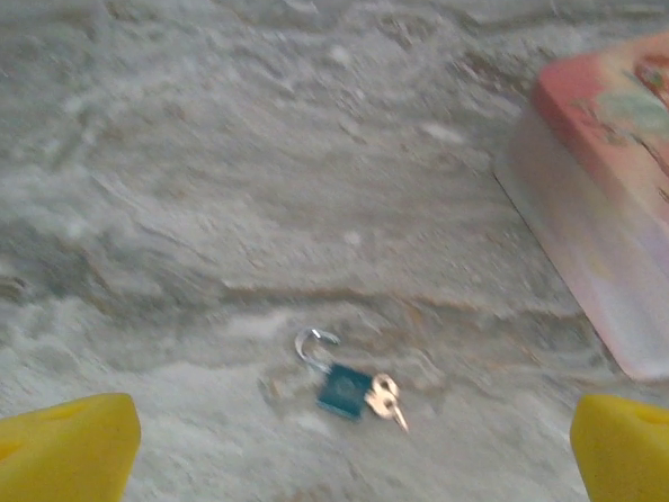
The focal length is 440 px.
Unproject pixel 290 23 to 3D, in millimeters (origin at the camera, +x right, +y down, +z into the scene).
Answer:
(-38, -196, 379)

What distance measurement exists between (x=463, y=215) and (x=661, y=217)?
118mm

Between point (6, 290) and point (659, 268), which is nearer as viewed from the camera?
point (659, 268)

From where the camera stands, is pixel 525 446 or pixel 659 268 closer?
pixel 659 268

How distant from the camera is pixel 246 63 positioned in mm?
355

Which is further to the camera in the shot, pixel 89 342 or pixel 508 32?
pixel 508 32

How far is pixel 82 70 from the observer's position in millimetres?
346

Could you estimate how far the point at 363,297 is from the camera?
0.270 meters

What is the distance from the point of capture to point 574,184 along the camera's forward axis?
0.792 feet

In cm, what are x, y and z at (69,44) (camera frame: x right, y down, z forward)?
(-21.3, -16.6, 35.9)

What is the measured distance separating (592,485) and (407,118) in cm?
29.1

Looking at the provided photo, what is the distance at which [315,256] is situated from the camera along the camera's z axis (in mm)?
282

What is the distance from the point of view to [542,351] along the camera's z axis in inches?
10.18

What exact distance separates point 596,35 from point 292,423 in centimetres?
41.5

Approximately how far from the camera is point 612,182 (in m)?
0.218

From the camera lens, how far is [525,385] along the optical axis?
0.819 ft

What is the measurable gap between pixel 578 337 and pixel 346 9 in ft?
1.069

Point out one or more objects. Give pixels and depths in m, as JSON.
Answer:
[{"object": "small tan key", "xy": [384, 400], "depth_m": 0.241}, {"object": "marble table", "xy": [207, 208], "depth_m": 0.295}, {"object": "padlock", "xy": [345, 391], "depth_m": 0.240}]
